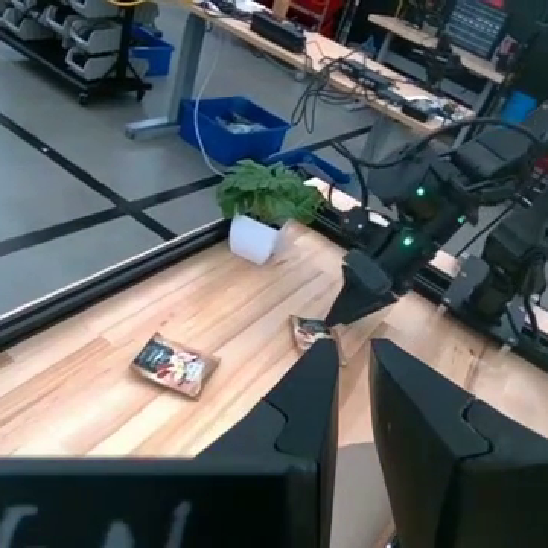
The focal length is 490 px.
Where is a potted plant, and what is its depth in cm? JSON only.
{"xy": [267, 197], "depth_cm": 62.6}
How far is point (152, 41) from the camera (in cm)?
336.4
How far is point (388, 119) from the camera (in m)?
2.242
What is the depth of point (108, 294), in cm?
55.0
